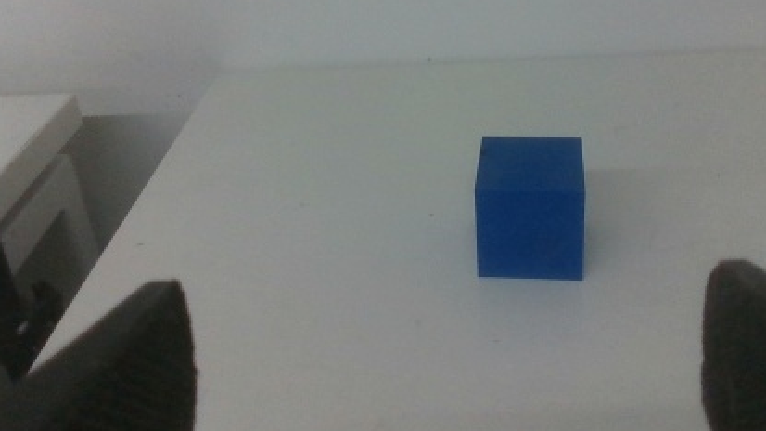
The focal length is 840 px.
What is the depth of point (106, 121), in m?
0.699
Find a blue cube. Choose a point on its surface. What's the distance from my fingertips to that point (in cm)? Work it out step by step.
Where the fingertips would meet: at (455, 336), depth ≈ 11.9 cm
Blue cube: at (531, 208), depth ≈ 38.9 cm
Ahead = object depth - fingertip depth = 38.9 - 11.9 = 27.0 cm
Right of the fingertips ≈ 4.4 cm
Down from the fingertips ≈ 1.1 cm
Total distance = √(ahead² + right² + down²) = √(27.0² + 4.4² + 1.1²) = 27.4 cm
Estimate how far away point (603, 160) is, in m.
0.508
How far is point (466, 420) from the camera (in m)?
0.335
